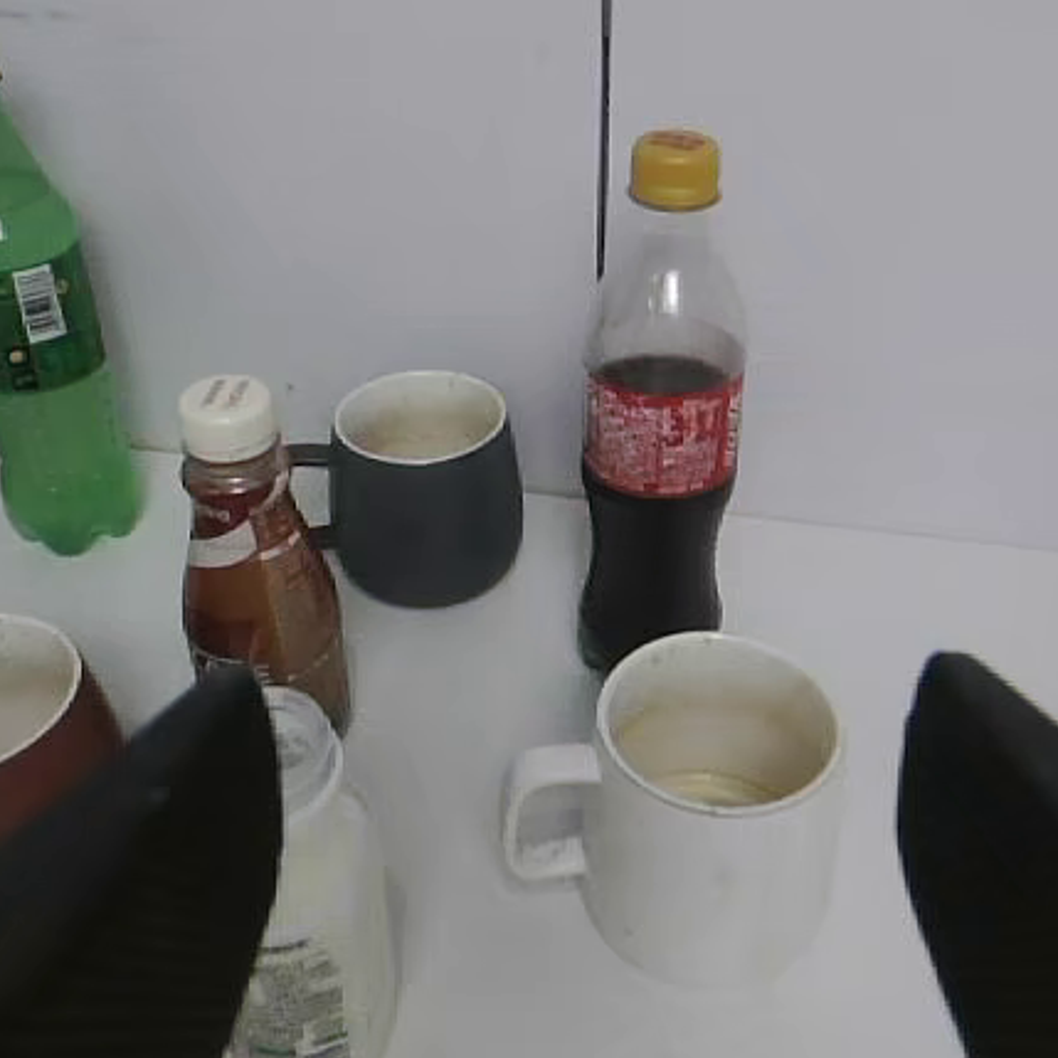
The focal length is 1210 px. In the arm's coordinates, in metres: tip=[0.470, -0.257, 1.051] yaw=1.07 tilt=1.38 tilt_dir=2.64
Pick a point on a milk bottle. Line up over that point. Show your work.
Milk bottle: pixel (321, 948)
Spot straight below the gripper: below the image
Offset right in the image ≈ -0.072 m
Offset up in the image ≈ 0.112 m
Image right, in the arm's axes = (cos(yaw), sin(yaw)) = (cos(1.07), sin(1.07)) = (0.480, 0.877)
Image up, in the arm's axes = (-sin(yaw), cos(yaw)) = (-0.877, 0.480)
Move = offset right · image right + offset up · image up = -0.072 · (0.480, 0.877) + 0.112 · (-0.877, 0.480) = (-0.133, -0.009) m
Goal = tip + move = (0.470, -0.257) + (-0.133, -0.009) = (0.337, -0.266) m
Length of the move = √((-0.133)² + (-0.009)²) = 0.133 m
Lined up already (within 0.02 m)? 0.133 ≥ 0.02, so no
